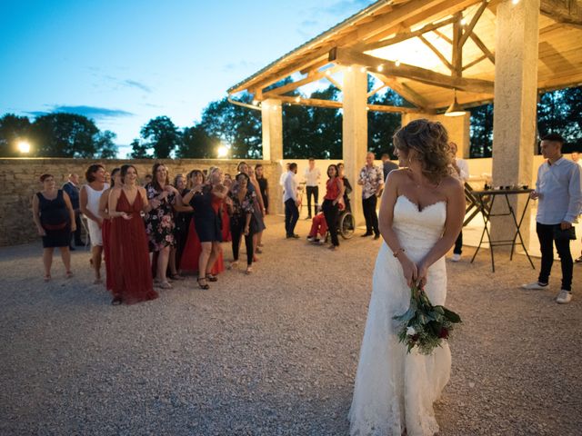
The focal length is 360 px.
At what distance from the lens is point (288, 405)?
234cm

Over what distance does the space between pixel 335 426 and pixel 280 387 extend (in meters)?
0.54

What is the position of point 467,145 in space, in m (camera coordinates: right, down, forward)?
(8.08, -3.30, 16.36)

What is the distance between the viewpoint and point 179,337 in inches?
136

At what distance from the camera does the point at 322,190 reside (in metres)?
15.1

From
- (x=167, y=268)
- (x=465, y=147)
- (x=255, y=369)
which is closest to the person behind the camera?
(x=255, y=369)

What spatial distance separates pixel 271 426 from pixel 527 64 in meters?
6.67

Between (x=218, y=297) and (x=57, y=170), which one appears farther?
(x=57, y=170)

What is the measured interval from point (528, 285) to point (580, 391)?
232 cm

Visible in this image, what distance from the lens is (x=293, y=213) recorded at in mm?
8719

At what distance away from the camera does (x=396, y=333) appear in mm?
1921

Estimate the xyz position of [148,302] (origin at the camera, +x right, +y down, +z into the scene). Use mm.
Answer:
(-1786, 1067, 4496)

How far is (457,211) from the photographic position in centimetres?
187

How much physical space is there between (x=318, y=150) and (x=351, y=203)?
75.0 feet

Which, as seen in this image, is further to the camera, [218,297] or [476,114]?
[476,114]

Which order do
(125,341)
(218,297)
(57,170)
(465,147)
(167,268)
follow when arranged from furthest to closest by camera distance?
(465,147)
(57,170)
(167,268)
(218,297)
(125,341)

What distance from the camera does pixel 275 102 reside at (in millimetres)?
13617

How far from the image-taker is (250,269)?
5738 mm

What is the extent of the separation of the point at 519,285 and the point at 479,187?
988cm

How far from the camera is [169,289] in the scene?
16.5 ft

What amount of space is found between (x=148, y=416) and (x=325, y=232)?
19.8 ft

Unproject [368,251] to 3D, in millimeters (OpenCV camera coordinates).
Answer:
(1512, 646, 6969)

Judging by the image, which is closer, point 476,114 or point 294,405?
point 294,405
